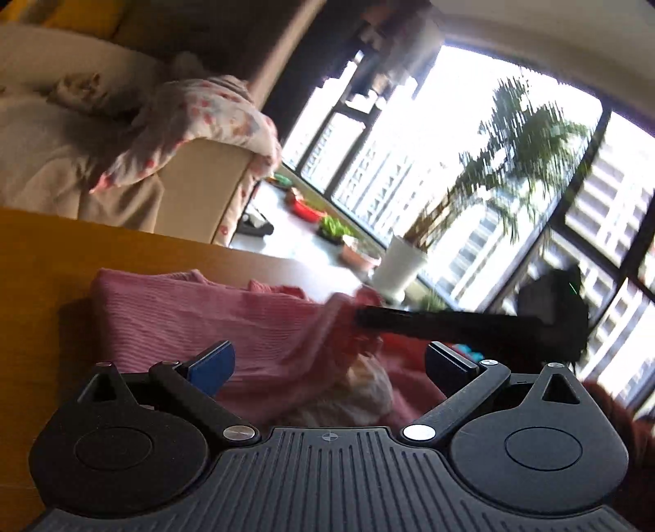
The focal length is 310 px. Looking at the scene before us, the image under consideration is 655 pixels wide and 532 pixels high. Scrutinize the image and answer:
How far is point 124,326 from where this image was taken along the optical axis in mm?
158

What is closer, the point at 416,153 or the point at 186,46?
the point at 186,46

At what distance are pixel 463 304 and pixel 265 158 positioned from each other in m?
1.786

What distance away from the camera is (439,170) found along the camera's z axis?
2.171 m

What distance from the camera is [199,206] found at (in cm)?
75.4

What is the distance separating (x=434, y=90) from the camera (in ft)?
6.626

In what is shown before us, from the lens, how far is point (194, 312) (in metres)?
0.214

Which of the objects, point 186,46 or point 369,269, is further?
point 369,269

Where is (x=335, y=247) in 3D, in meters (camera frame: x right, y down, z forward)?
(0.062, -0.178, 2.468)

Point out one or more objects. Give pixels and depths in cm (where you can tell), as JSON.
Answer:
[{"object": "floral garment", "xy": [213, 114], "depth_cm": 59.6}, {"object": "wooden table", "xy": [44, 262]}, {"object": "pink ribbed garment", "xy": [196, 315], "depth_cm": 21.3}]

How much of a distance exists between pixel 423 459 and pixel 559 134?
7.287 feet

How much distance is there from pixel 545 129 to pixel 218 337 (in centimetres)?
216.6

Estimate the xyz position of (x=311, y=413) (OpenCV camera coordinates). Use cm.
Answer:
(-1.1, 9.8, 19.1)

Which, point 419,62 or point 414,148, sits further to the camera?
point 414,148

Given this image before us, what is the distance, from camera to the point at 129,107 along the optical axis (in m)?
0.808

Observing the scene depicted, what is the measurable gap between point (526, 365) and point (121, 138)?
88.5cm

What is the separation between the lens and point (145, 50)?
2.750ft

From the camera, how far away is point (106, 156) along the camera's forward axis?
54.3cm
